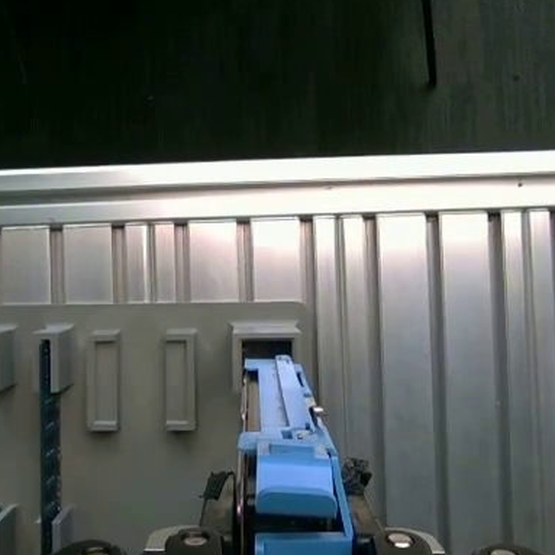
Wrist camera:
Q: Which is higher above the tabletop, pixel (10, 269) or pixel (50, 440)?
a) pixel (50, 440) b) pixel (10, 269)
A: a)
